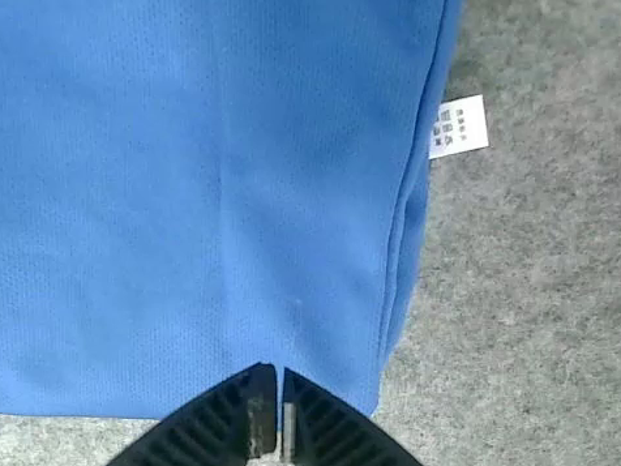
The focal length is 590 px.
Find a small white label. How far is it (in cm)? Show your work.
Position in the image: (457, 125)
Endpoints: (449, 100), (462, 151)
Apparent span = √((462 − 449)² + (151 − 100)²) = 53 px
Actual span ≈ 1.4 cm
Depth = focal length × actual span / apparent span = 590 × 1.4 / 53 = 15.6 cm
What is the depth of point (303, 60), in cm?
14.6
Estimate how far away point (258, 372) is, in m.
0.131
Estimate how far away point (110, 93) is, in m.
0.154
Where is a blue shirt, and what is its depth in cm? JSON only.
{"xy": [175, 169], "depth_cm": 16.1}
